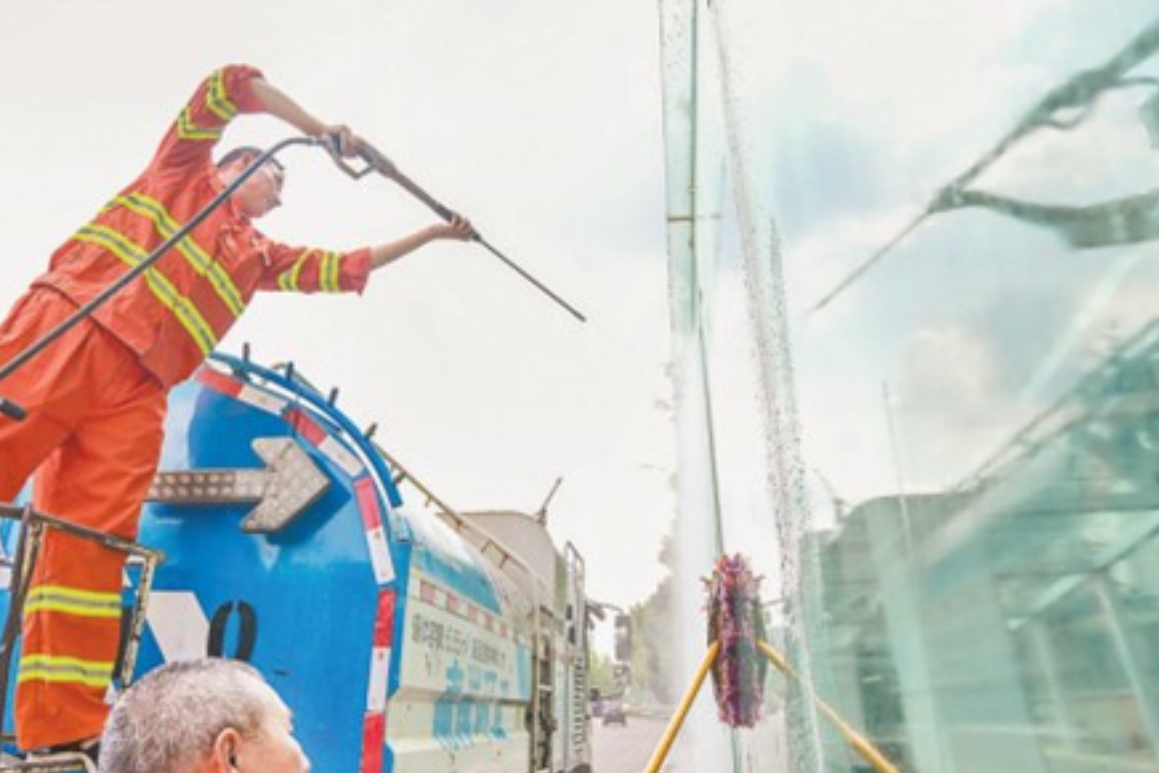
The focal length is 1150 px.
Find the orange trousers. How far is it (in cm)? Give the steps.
Position in the image: (73, 482)
Endpoints: (19, 742), (105, 333)
Apparent span = √((105 - 19)² + (742 - 333)²) = 418 px
Physical span ≈ 89.5 cm
Depth = focal length × physical span / apparent span = 1150 × 89.5 / 418 = 246.2 cm
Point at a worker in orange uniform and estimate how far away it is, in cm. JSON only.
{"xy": [112, 391], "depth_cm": 262.2}
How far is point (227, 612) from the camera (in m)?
2.785
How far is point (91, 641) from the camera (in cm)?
239.0
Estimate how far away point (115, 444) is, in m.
2.606
